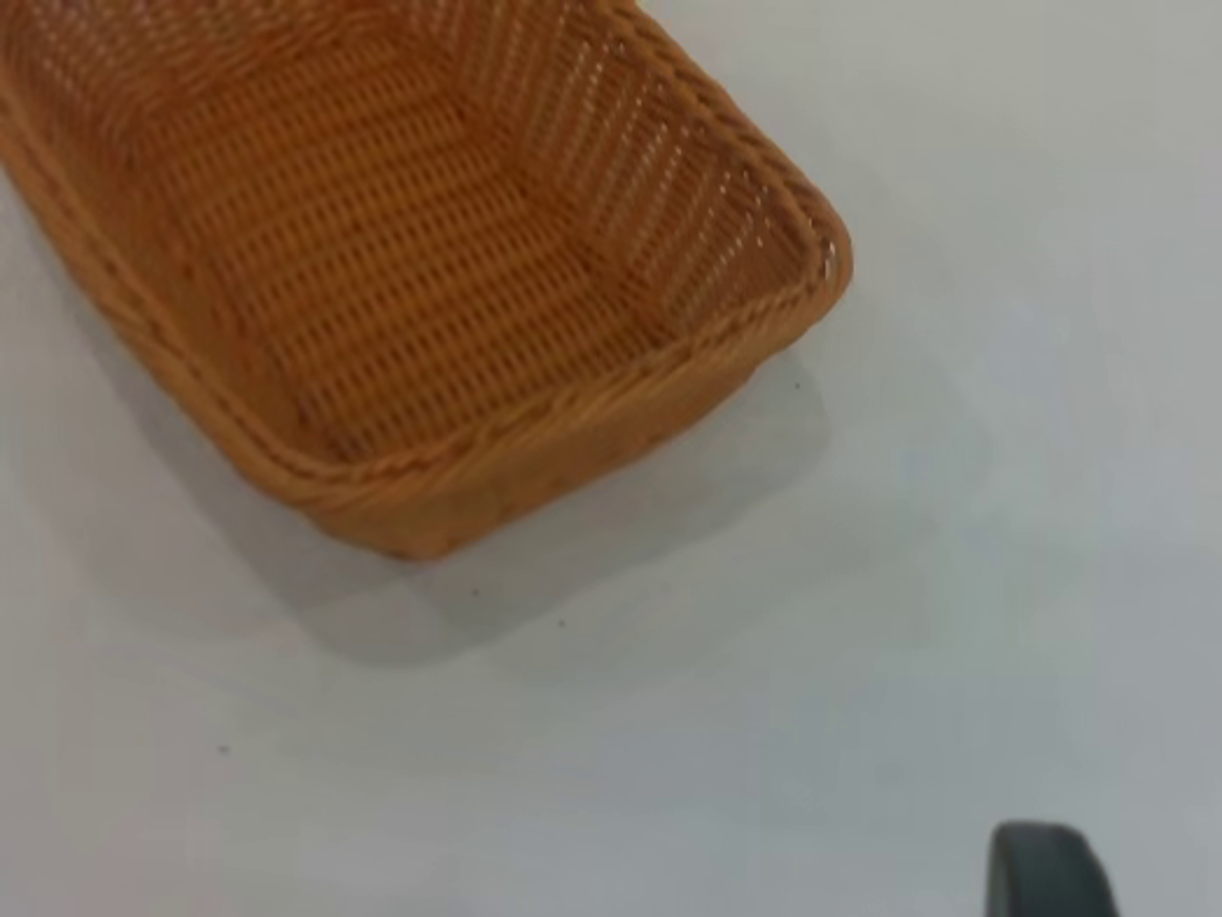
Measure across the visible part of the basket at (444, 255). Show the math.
Actual span: about 21.5 cm
Edge pixels: (80, 280), (847, 280)
Apparent span = 847 - 80 = 767 px
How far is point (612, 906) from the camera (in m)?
0.424
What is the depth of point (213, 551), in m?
0.468
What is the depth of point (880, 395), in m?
0.531
